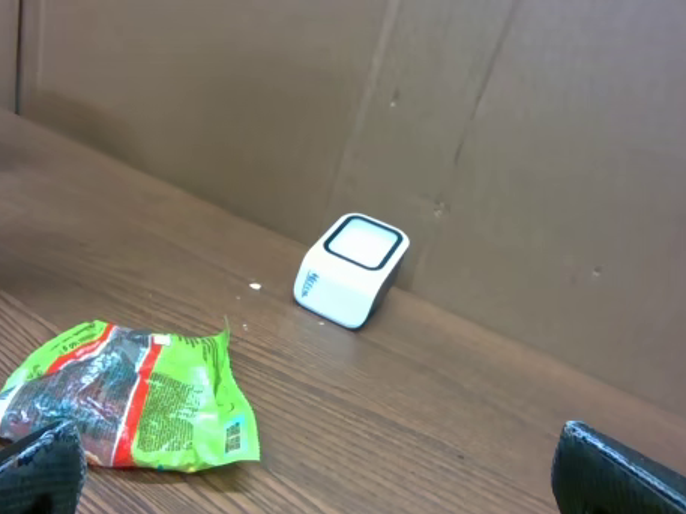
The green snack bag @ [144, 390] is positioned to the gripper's left.
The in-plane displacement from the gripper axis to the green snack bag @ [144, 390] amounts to 112 mm left and 131 mm down.
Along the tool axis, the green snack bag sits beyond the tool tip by 181 mm.
